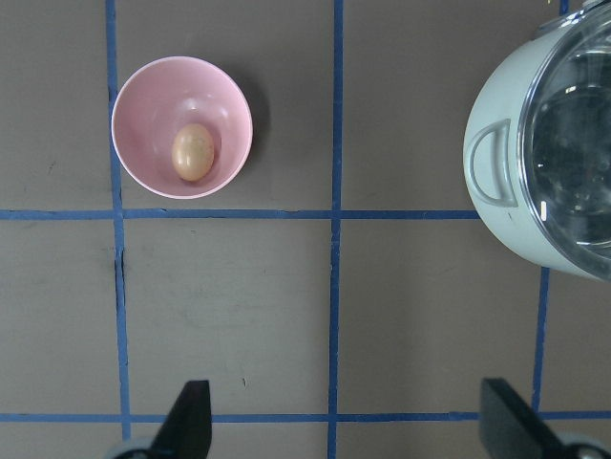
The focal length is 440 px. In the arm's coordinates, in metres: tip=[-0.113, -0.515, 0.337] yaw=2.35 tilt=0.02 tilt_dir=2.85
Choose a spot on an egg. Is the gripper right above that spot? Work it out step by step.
Egg: pixel (192, 152)
Going straight down, the gripper lands at: (315, 252)
Offset right in the picture ≈ -0.124 m
Offset up in the picture ≈ 0.110 m
Picture right, in the arm's axes = (cos(yaw), sin(yaw)) = (cos(2.35), sin(2.35)) = (-0.703, 0.711)
Picture up, in the arm's axes = (-sin(yaw), cos(yaw)) = (-0.711, -0.703)
Move = offset right · picture right + offset up · picture up = -0.124 · (-0.703, 0.711) + 0.110 · (-0.711, -0.703) = (0.009, -0.165) m
New position = tip + move = (-0.113, -0.515) + (0.009, -0.165) = (-0.104, -0.680) m
Distance to move = √(0.009² + (-0.165)²) = 0.165 m
Lined up (within 0.02 m)? 0.165 ≥ 0.02, so no
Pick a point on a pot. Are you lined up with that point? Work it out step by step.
Pot: pixel (506, 211)
Going straight down, the gripper lands at: (315, 252)
Offset right in the picture ≈ 0.159 m
Offset up in the picture ≈ 0.050 m
Picture right, in the arm's axes = (cos(yaw), sin(yaw)) = (cos(2.35), sin(2.35)) = (-0.703, 0.711)
Picture up, in the arm's axes = (-sin(yaw), cos(yaw)) = (-0.711, -0.703)
Move = offset right · picture right + offset up · picture up = 0.159 · (-0.703, 0.711) + 0.050 · (-0.711, -0.703) = (-0.147, 0.078) m
New position = tip + move = (-0.113, -0.515) + (-0.147, 0.078) = (-0.260, -0.437) m
Distance to move = √((-0.147)² + 0.078²) = 0.166 m
Lined up (within 0.02 m)? 0.166 ≥ 0.02, so no
